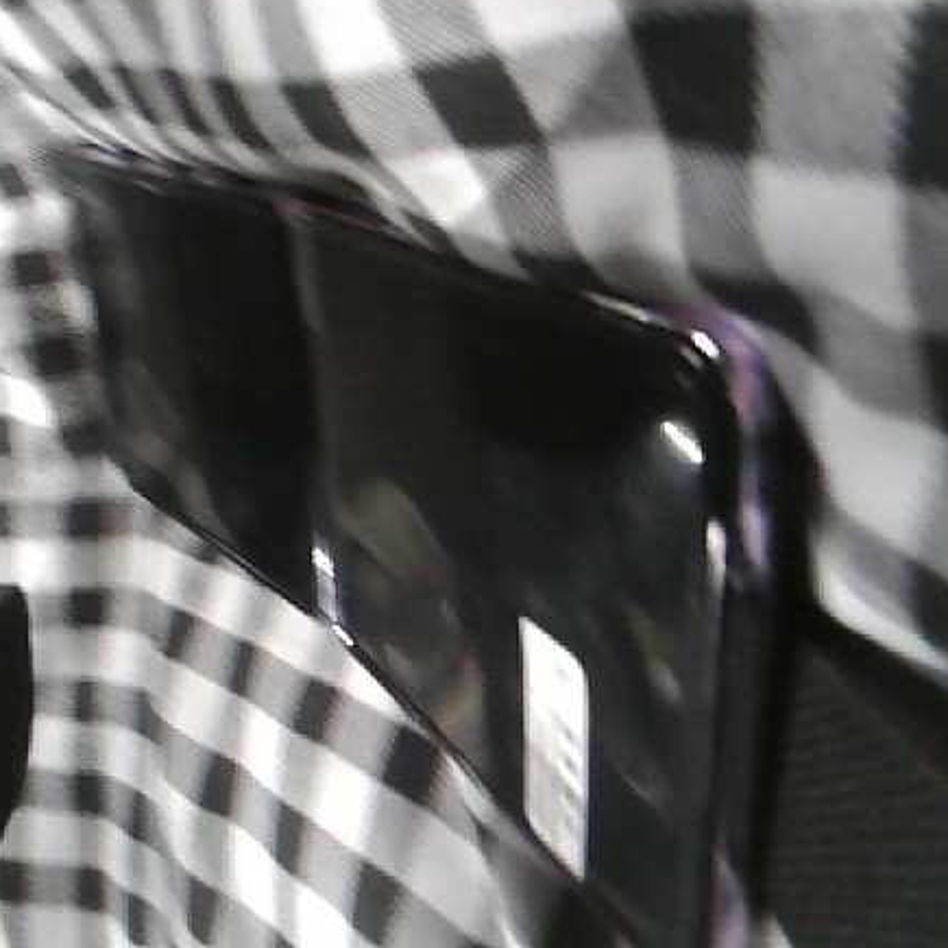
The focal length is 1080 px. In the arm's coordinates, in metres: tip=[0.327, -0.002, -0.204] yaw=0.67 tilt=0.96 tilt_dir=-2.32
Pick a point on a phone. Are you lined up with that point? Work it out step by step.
Phone: at (421, 491)
Going straight down, the gripper lands at: (488, 608)
Offset right in the image ≈ -0.016 m
Offset up in the image ≈ 0.007 m
Image right, in the arm's axes = (cos(yaw), sin(yaw)) = (cos(0.67), sin(0.67)) = (0.784, 0.621)
Image up, in the arm's axes = (-sin(yaw), cos(yaw)) = (-0.621, 0.784)
Move = offset right * image right + offset up * image up = -0.016 * (0.784, 0.621) + 0.007 * (-0.621, 0.784) = (-0.017, -0.004) m
Target = tip + move = (0.327, -0.002) + (-0.017, -0.004) = (0.310, -0.006) m
Length of the move = sqrt((-0.017)^2 + (-0.004)^2) = 0.017 m
Lined up (within 0.02 m)? 0.017 < 0.02, so yes
